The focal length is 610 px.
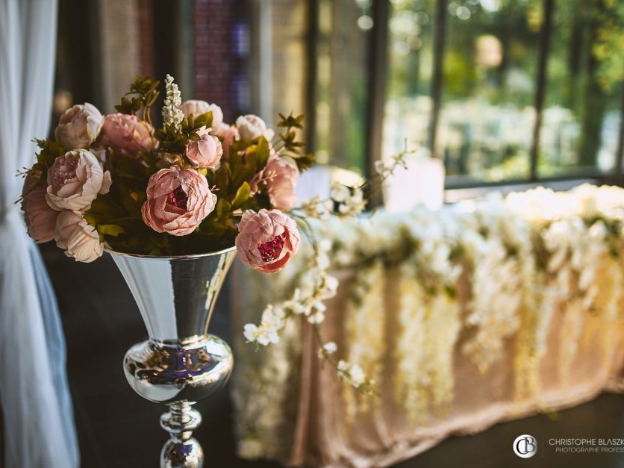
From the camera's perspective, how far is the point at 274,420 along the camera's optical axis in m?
2.33

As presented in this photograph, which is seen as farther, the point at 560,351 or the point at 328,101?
the point at 328,101

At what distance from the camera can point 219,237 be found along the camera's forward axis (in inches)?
43.8

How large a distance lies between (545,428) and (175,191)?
7.41 ft

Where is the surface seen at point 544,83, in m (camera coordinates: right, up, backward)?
(2.08, 1.34, -5.42)

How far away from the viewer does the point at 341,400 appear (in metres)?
2.33

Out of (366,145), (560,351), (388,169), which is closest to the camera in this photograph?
(388,169)

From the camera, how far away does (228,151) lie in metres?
1.20

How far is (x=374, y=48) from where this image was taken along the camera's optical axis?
500cm

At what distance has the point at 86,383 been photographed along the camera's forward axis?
116 inches

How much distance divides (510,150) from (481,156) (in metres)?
0.29

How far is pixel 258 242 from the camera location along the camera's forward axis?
986 millimetres

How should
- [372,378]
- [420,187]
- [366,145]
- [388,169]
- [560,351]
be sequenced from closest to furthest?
[388,169]
[372,378]
[560,351]
[420,187]
[366,145]

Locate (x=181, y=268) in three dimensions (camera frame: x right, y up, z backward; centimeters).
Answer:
(-23, -6, -108)

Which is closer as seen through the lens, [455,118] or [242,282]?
[242,282]

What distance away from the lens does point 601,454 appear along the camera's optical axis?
2414mm

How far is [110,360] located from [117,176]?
2.36m

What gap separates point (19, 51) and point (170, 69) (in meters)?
3.59

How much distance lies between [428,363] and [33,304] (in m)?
1.46

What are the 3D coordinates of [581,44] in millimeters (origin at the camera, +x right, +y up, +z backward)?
(2456, 1731, -5518)

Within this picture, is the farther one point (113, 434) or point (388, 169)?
point (113, 434)

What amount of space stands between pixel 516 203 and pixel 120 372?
2093mm

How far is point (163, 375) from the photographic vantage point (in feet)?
3.74
